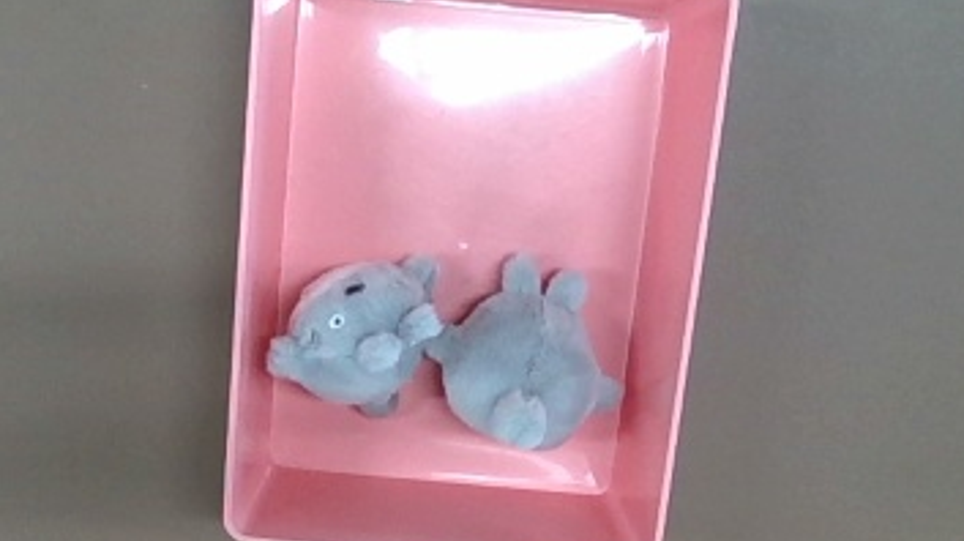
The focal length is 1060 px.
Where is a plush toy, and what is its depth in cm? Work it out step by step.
Pixel: (367, 321)
Edges: (320, 397), (399, 266)
Size in the image = √((399 - 320)² + (397 - 266)²) = 153 px
True size ≈ 8.9 cm
Depth = focal length × true size / size in the image = 1060 × 8.9 / 153 = 61.7 cm
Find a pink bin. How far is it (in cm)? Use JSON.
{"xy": [471, 110], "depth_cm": 63.2}
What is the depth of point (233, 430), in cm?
59.0
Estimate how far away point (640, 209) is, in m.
0.641
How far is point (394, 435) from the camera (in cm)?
67.7
